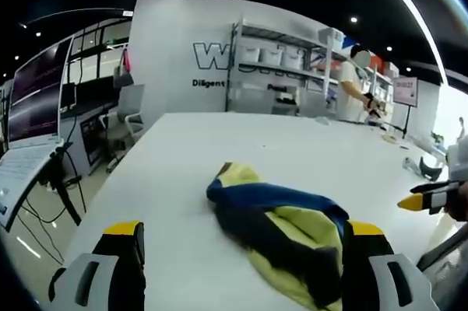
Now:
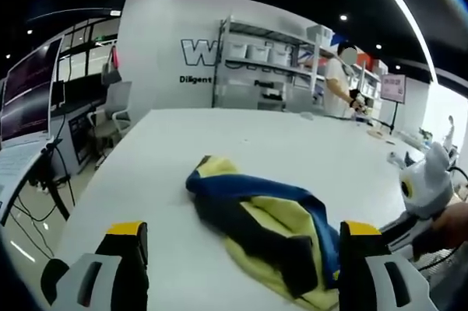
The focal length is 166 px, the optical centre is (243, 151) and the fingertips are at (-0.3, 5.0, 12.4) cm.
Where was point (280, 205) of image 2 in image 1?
[305, 215]
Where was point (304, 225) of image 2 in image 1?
[330, 235]
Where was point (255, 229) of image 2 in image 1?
[282, 241]
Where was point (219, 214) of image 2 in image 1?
[243, 225]
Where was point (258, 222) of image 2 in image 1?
[284, 234]
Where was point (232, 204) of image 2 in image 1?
[257, 215]
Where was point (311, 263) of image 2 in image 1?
[336, 274]
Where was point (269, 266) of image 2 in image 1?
[296, 279]
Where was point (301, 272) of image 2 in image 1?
[326, 283]
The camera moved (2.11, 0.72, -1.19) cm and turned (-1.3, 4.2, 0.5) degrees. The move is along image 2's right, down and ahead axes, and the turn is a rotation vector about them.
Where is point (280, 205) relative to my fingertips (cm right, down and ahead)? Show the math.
Match in image 1: (305, 215)
Lens distortion: too large to triangulate
Depth ≈ 26.7 cm
Right of the camera ≈ 6.4 cm
Down from the camera ≈ 9.2 cm
Offset = (right, down, depth) - fingertips = (6.4, 9.2, 26.7) - (-0.3, 5.0, 12.4) = (6.7, 4.2, 14.3) cm
Between the fingers? no
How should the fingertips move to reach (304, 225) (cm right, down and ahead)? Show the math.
Match in image 1: (330, 235)
Lens distortion: too large to triangulate
Depth ≈ 23.1 cm
Right of the camera ≈ 9.8 cm
Down from the camera ≈ 11.7 cm
Offset = (right, down, depth) - fingertips = (9.8, 11.7, 23.1) - (-0.3, 5.0, 12.4) = (10.1, 6.7, 10.7) cm
Between the fingers? no
